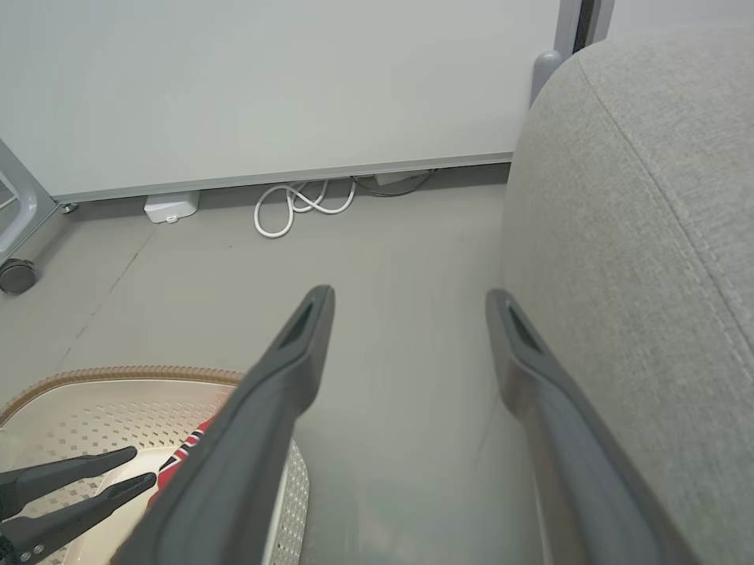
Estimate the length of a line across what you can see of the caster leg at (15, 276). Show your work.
Real size ≈ 6.7 cm
Edge pixels: (0, 290), (31, 262)
Apparent size = √((31 - 0)² + (290 - 262)²) = 42 px
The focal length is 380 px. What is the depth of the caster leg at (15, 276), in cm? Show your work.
Depth = focal length × real size / apparent size = 380 × 6.7 / 42 = 60.6 cm
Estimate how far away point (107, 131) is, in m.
0.62
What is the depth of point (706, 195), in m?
0.16
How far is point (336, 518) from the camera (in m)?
0.39
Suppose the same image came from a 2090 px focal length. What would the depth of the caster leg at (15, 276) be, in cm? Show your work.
Depth = focal length × real size / apparent size = 2090 × 6.7 / 42 = 333.4 cm
